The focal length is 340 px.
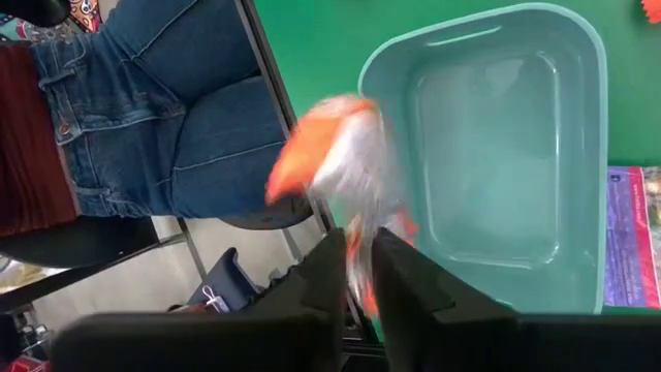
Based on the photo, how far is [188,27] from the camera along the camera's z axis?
0.453 meters

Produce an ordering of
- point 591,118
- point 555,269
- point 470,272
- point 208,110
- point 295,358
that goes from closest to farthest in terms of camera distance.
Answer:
point 295,358 < point 591,118 < point 555,269 < point 470,272 < point 208,110

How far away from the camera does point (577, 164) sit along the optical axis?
165mm

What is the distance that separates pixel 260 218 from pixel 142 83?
0.296 metres

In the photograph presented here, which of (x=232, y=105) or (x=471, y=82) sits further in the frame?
(x=232, y=105)

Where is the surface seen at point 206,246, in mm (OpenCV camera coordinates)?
(-624, 309, 1716)

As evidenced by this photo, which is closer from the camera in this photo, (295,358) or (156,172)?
(295,358)

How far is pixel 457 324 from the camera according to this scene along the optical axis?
5.6cm

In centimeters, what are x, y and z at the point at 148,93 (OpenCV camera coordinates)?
(-27.4, -14.1, 51.0)

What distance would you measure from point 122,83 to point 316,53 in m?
0.383

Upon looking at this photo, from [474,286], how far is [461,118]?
16.5cm

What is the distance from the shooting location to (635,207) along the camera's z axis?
0.167m

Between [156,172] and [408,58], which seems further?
[156,172]

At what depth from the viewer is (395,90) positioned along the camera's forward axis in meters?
0.203

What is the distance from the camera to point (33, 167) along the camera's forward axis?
1.530ft

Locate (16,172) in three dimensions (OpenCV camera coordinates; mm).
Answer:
(-424, -19, 453)

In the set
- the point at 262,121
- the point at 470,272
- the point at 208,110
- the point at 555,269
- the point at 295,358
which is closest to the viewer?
the point at 295,358

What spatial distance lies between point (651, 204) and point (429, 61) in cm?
13.3

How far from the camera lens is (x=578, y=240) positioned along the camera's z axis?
0.566ft

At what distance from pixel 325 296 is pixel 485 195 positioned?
17.9cm

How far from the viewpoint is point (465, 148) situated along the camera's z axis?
0.211 meters

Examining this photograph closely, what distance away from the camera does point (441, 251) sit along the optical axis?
23.9cm

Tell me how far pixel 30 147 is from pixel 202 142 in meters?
0.228
